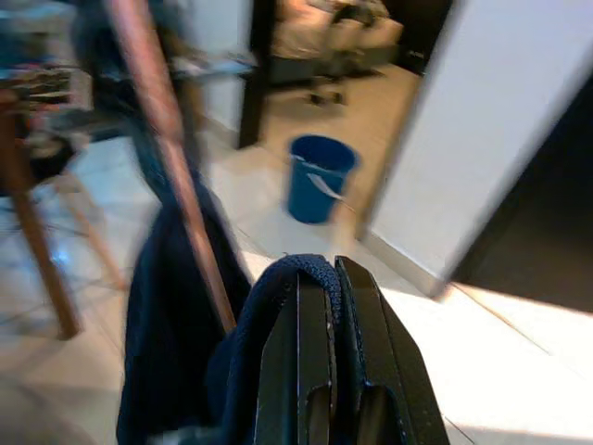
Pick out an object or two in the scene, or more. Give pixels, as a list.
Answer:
- blue bucket [321, 175]

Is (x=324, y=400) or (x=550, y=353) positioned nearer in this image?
(x=324, y=400)

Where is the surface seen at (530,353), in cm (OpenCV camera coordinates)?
(70.2, 42.0, 111.1)

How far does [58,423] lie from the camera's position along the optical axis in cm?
80.3

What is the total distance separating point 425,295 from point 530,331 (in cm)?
33.8

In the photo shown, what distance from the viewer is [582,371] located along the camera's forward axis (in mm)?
1091

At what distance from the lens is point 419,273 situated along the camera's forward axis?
1207 mm

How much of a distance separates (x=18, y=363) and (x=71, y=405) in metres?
0.17

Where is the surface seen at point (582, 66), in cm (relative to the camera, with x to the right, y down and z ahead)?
(61.4, -31.6, 80.3)

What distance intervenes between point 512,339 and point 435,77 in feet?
2.69

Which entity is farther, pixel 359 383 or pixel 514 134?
pixel 514 134

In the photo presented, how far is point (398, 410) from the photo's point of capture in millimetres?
62

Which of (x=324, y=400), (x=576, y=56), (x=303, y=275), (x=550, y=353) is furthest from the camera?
(x=550, y=353)

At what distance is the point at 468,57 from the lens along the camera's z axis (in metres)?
0.92

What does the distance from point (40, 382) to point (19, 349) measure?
0.10 metres

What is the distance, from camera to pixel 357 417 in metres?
0.07

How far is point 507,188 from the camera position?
0.95 meters

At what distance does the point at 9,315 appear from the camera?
3.075 ft
